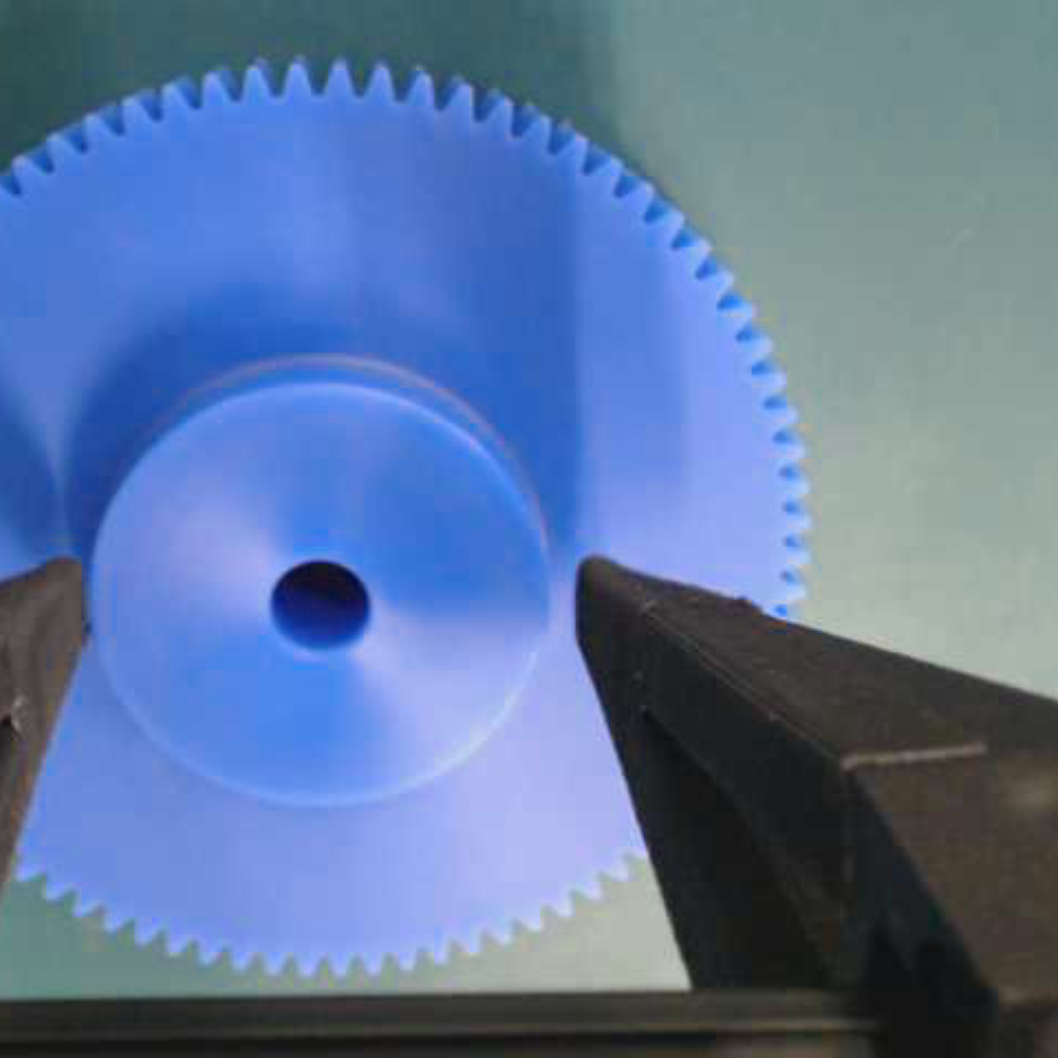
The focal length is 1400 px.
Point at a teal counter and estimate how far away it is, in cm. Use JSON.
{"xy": [929, 285], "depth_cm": 20.1}
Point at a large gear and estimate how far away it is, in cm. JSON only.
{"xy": [322, 519], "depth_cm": 19.0}
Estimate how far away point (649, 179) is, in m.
0.20
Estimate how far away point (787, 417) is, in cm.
19.7
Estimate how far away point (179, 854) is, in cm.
21.7
